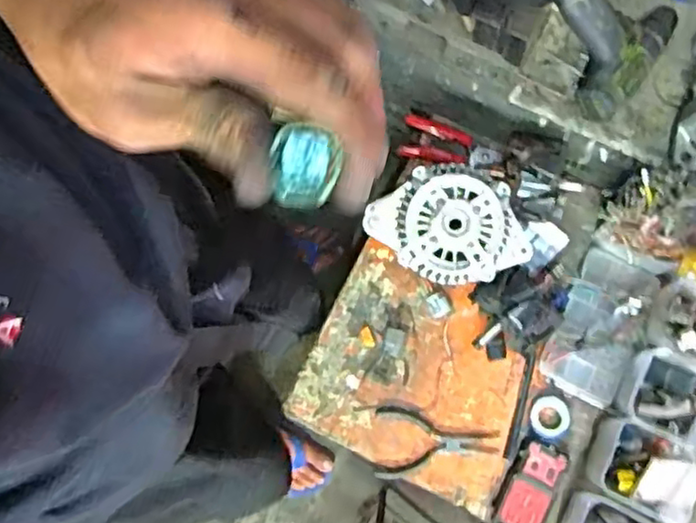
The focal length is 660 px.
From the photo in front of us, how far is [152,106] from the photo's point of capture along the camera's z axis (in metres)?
0.230

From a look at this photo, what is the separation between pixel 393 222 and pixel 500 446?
12.22 inches

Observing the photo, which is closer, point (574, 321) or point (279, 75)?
point (279, 75)

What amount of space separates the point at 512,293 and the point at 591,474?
0.237 meters

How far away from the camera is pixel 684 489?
2.348ft

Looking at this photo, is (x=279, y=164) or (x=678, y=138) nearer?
(x=279, y=164)

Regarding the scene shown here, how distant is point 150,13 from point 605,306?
28.62 inches

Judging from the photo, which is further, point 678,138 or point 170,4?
point 678,138

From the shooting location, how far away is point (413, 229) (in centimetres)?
75.2

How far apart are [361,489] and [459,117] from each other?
30.60 inches

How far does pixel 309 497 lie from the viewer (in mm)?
1336

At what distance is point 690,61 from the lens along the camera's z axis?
809mm

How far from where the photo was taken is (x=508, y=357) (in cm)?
84.1

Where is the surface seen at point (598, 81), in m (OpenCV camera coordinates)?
(0.301, -0.215, 0.756)

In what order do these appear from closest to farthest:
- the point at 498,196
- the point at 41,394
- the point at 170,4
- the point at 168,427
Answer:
the point at 170,4
the point at 41,394
the point at 168,427
the point at 498,196

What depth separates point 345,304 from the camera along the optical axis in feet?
2.900

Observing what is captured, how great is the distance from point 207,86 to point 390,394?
670 mm

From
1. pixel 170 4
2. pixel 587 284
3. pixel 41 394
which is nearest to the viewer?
pixel 170 4

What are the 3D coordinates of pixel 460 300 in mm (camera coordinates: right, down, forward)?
(149, 50, 864)

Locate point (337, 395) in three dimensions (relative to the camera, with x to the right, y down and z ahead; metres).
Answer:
(-0.011, 0.168, 0.860)

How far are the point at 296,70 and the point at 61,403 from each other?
241 mm

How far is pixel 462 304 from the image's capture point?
0.863m

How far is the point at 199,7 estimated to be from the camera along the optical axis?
0.681ft
